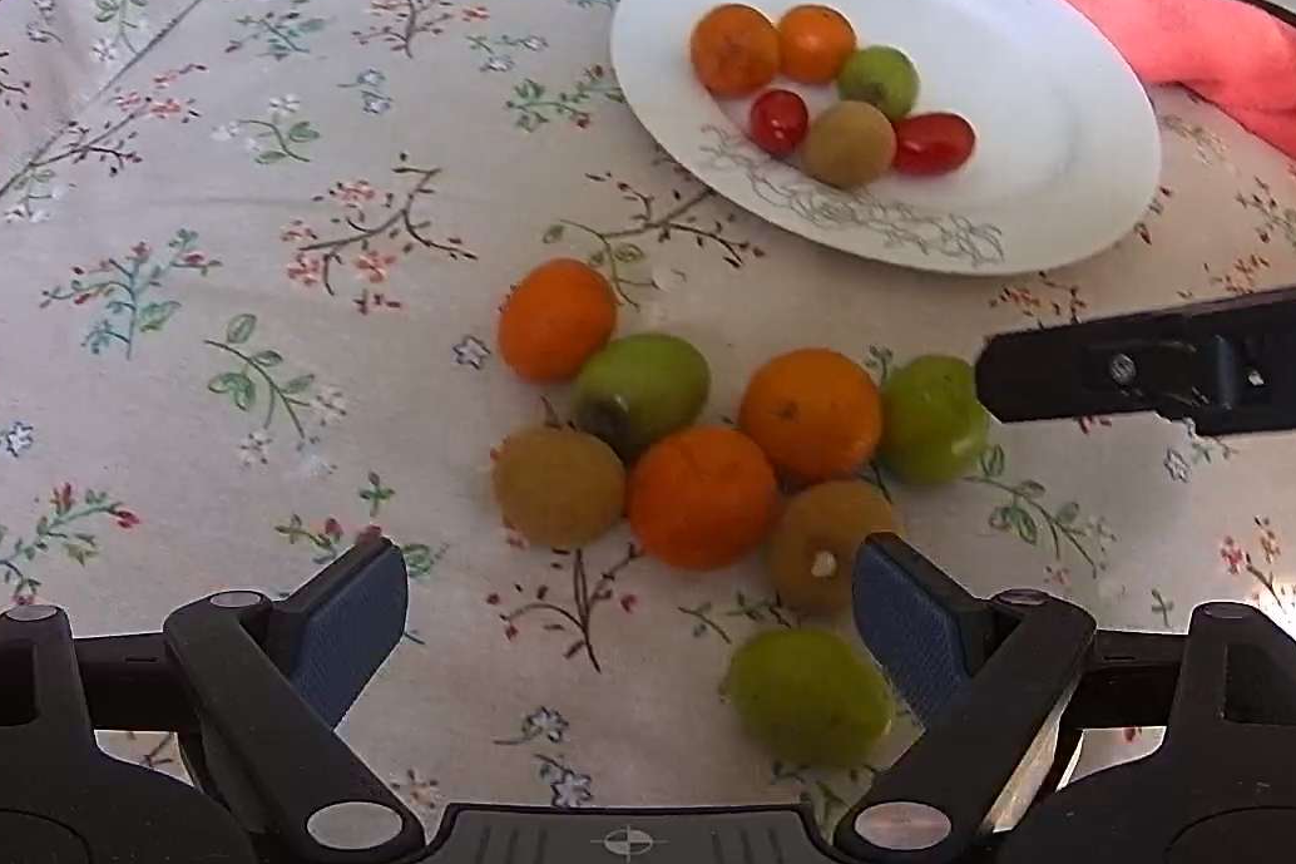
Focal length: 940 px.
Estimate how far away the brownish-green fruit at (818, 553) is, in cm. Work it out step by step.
Real size ≈ 3.2 cm
Endpoints: (787, 604), (863, 482)
Size in pixels = √((863 - 787)² + (604 - 482)²) = 144 px
Distance = focal length · real size / size in pixels = 940 · 3.2 / 144 = 20.9 cm
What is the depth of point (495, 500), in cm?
21.9
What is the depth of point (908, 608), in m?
0.117
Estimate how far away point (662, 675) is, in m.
0.196
